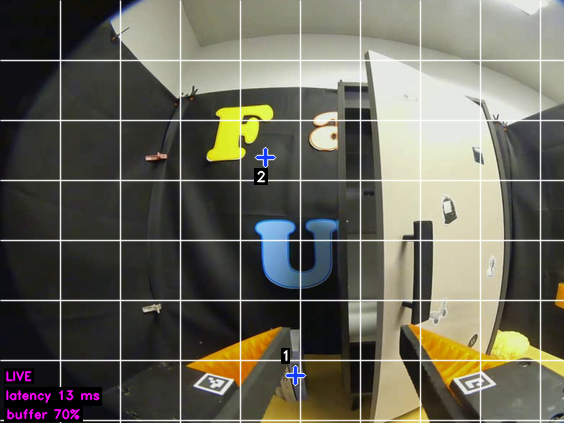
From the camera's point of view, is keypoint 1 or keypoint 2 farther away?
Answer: Keypoint 2
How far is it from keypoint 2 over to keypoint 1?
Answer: Approx. 85.9 centimeters
